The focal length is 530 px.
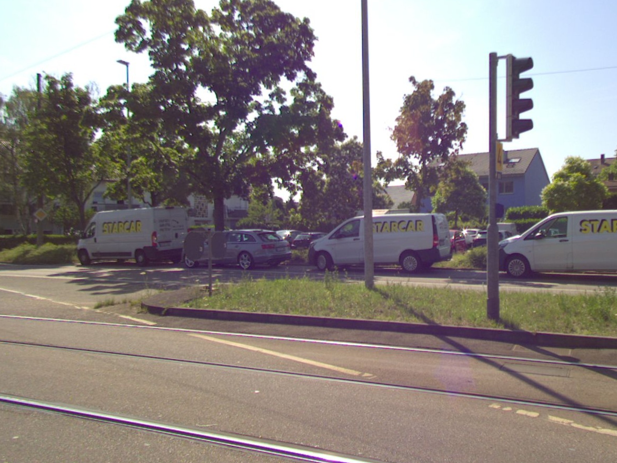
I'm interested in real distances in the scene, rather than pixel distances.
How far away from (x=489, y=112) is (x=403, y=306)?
10.0 feet

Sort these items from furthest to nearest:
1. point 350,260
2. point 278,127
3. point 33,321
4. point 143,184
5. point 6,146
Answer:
point 6,146 → point 143,184 → point 278,127 → point 350,260 → point 33,321

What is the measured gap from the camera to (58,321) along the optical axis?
9.09 meters

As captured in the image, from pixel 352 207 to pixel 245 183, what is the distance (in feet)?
83.4

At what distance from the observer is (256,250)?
19.8 m

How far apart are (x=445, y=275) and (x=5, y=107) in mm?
39548

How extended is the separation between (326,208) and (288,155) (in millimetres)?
19100

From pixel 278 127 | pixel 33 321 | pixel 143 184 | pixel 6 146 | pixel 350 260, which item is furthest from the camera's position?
pixel 6 146

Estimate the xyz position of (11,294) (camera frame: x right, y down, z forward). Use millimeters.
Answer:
(-7176, 1496, 13695)

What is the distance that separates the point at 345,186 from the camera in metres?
47.1

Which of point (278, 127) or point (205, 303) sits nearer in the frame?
point (205, 303)

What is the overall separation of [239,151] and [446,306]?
2094 cm

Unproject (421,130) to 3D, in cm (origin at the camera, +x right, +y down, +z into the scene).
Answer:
(387, -335, 1750)

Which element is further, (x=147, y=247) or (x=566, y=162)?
(x=566, y=162)

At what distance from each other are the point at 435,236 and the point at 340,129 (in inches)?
349

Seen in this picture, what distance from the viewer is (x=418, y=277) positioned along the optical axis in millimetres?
16301

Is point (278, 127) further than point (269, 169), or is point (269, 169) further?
point (269, 169)

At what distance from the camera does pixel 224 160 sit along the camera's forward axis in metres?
29.3

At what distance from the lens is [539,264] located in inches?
564

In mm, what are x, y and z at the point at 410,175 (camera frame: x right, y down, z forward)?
(3925, -2072, 19720)

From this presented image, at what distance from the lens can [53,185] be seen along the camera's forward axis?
3020 cm

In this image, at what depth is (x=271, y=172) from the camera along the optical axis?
971 inches

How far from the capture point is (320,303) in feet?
28.2
